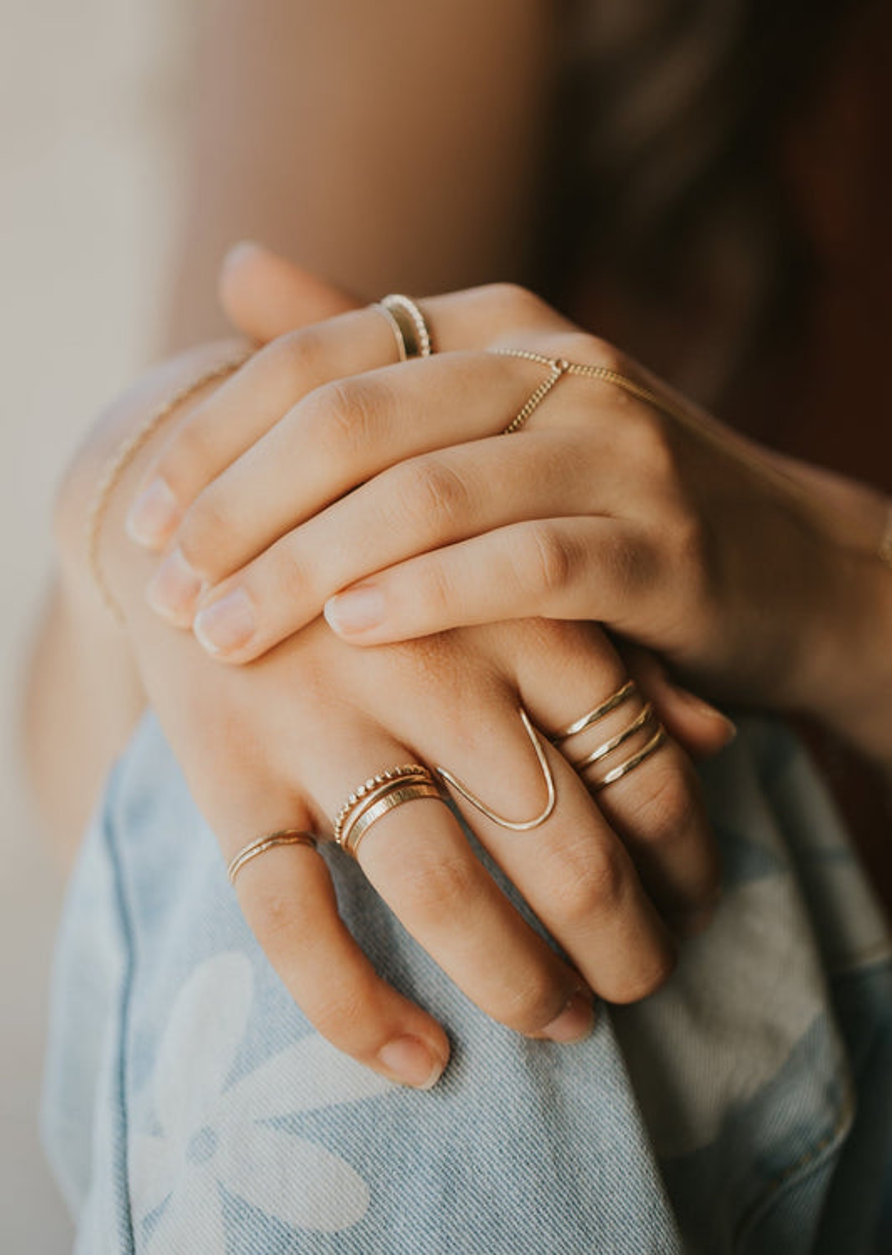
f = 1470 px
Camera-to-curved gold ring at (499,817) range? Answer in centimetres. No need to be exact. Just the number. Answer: 29
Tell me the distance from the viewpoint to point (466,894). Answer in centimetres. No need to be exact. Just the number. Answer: 28
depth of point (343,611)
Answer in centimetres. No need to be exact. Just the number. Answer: 29
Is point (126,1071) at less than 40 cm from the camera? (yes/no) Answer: yes
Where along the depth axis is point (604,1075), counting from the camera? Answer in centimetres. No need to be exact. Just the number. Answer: 28
